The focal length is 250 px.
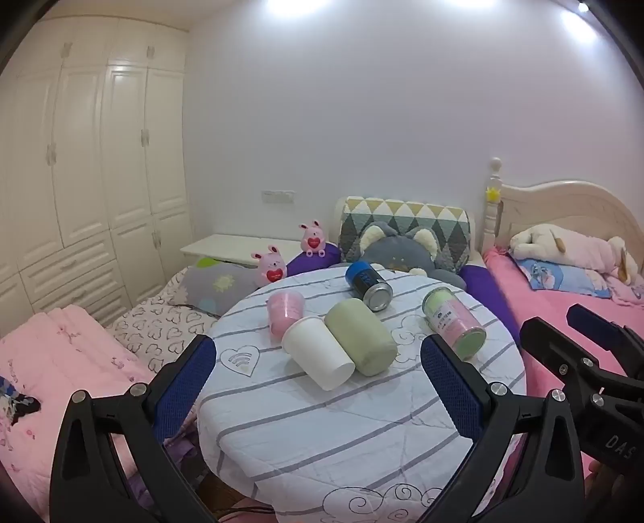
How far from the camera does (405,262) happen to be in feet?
3.32

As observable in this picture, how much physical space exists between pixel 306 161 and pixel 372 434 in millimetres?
1423

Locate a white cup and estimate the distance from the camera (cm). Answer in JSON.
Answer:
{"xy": [318, 352], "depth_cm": 29.4}

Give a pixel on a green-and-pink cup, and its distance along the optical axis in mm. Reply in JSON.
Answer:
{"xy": [453, 324], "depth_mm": 327}

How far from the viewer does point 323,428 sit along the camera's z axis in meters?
0.24

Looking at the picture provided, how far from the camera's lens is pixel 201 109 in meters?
1.52

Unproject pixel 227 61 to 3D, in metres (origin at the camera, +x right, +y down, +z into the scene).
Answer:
(-0.655, -1.510, 1.284)

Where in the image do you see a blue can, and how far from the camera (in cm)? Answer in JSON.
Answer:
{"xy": [368, 286], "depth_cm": 45.3}

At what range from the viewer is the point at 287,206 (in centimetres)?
156.0

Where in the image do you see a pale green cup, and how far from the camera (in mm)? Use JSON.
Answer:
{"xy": [360, 336], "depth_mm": 316}

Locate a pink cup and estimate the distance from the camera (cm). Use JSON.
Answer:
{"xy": [284, 314], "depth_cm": 38.0}

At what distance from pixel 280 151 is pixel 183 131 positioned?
101.6cm

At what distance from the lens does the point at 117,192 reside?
4.190 ft

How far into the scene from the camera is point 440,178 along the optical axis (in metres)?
1.13

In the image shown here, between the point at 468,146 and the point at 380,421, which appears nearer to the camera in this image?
the point at 380,421

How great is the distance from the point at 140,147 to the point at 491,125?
2.28m

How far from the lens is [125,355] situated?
0.64m

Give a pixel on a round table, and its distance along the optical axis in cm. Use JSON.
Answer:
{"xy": [322, 435], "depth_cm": 23.1}

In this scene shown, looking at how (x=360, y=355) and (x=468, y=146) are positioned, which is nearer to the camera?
(x=360, y=355)

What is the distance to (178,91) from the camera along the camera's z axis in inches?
58.40

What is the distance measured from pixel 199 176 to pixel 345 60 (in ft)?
4.56

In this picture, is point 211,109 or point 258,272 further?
point 211,109

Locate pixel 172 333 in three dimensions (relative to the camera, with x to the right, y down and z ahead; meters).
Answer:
(-0.688, 0.328, 1.015)
